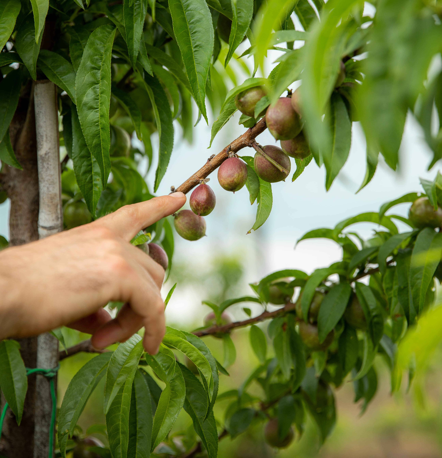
1. What's your best estimate of how long the green tree leaf located at (96,96) is? No need to be exact.
12 centimeters.
2. Is the unripe peach located at (283,120) small enough across to fit a 1.7 centimeters opening? Answer yes or no.
No.
3. depth of the green tree leaf located at (96,96)
No need to be exact.
50 centimeters.
4. Can you tell how far the unripe peach located at (283,120) is from the camera? No need to be exact.
42 centimeters.
